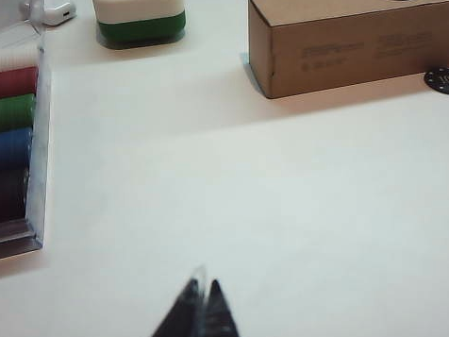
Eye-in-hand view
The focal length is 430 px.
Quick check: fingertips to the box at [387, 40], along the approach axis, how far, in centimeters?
The box at [387, 40]: 28.8 centimeters.
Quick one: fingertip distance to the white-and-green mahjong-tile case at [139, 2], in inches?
The white-and-green mahjong-tile case at [139, 2] is 14.2 inches away.
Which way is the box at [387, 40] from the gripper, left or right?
Right for the box at [387, 40].
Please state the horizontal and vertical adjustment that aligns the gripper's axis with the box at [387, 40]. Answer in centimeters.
The in-plane displacement from the gripper axis to the box at [387, 40] amounts to 12.7 centimeters right and 3.3 centimeters down.
